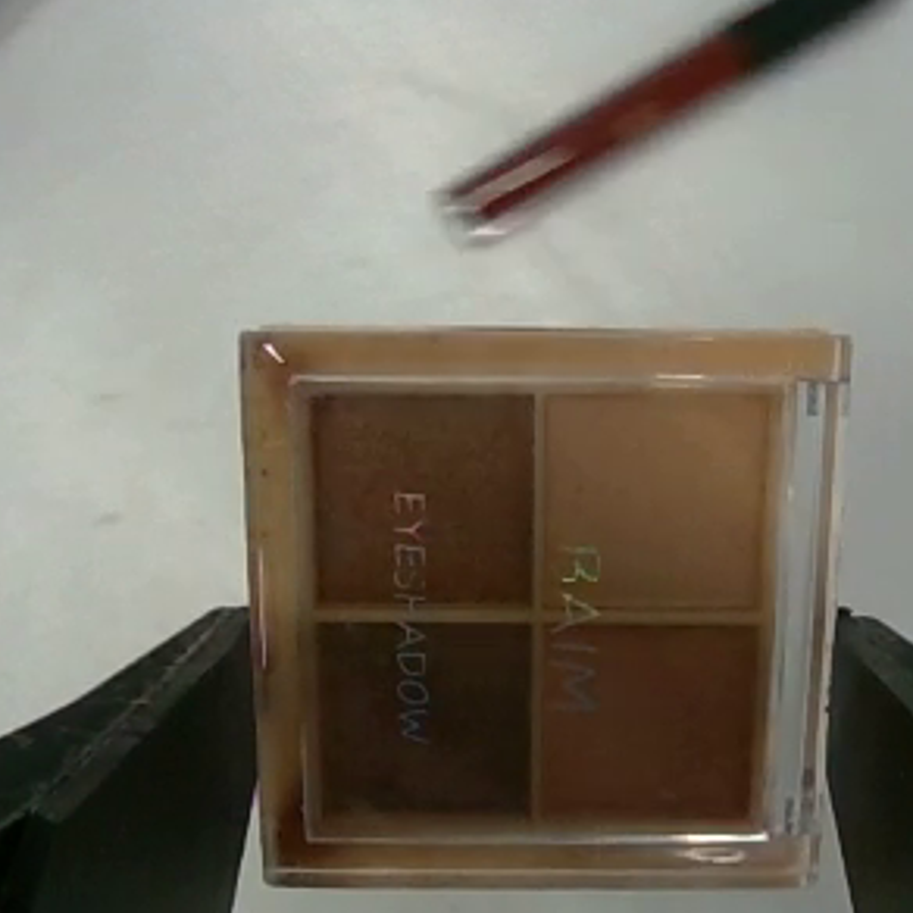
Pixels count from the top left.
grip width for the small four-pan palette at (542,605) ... 6 centimetres.
